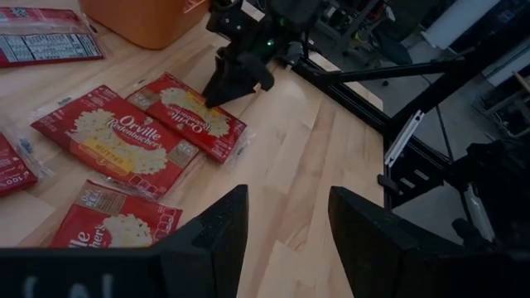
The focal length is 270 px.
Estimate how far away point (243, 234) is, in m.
0.096
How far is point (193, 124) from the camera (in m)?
0.399
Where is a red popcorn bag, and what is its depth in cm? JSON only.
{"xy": [171, 103], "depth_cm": 40.3}
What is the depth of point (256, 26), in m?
0.404
